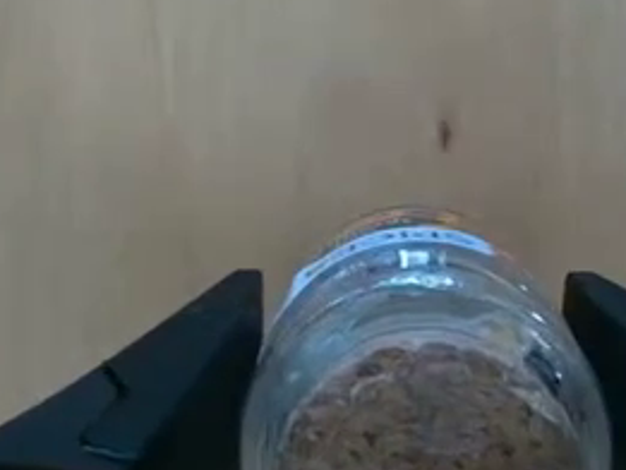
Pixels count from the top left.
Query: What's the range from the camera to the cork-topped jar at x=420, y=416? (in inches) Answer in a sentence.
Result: From the lens, the cork-topped jar at x=420, y=416 is about 3.0 in away.
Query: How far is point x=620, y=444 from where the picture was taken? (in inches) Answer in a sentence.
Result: Looking through the camera, point x=620, y=444 is about 3.4 in away.
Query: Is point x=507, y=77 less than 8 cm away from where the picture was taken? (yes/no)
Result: no
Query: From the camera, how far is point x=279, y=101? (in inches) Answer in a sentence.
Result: Point x=279, y=101 lies at roughly 5.0 in from the camera.
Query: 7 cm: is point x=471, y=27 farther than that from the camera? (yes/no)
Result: yes
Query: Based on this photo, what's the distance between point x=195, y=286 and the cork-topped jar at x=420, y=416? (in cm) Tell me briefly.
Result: Straight-line distance, point x=195, y=286 to the cork-topped jar at x=420, y=416: 6.7 cm.
